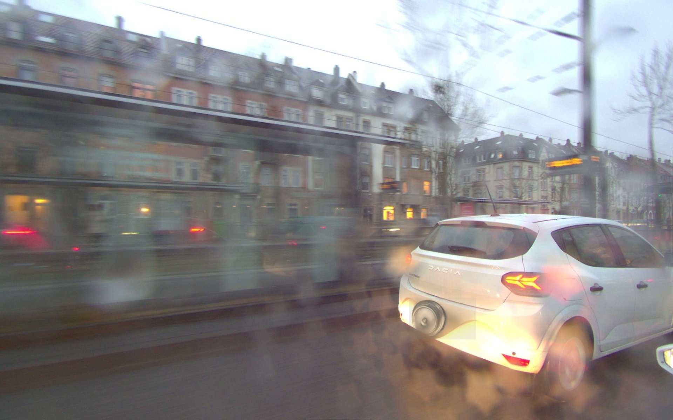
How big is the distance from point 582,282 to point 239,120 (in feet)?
13.9

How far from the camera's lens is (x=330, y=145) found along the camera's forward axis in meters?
5.73

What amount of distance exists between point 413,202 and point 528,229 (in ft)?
155

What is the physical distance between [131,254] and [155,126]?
2288 mm

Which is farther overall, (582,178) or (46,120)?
(582,178)

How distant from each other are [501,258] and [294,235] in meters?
3.06

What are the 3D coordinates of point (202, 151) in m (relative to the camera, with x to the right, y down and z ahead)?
(-1.75, -0.76, 4.44)

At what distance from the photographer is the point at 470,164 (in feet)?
226

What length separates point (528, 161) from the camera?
63208 mm

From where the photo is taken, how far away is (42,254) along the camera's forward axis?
10.9 metres

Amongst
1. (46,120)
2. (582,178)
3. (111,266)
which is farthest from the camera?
(582,178)

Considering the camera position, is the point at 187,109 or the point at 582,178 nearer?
the point at 187,109

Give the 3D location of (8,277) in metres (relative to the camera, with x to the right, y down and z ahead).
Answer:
(-7.62, 1.44, 7.97)

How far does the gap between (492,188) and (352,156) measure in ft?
217

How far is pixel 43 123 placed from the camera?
4.85m

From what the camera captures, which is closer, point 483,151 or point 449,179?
point 449,179

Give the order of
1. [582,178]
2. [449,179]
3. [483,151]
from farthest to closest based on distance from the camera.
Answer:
[483,151]
[582,178]
[449,179]

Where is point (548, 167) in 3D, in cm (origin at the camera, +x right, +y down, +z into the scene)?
(736, -153, 1214)

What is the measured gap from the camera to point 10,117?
462cm

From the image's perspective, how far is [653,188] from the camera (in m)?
13.4

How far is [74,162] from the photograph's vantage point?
1179 inches

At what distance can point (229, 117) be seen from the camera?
458 cm

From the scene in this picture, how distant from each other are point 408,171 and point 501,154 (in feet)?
86.7
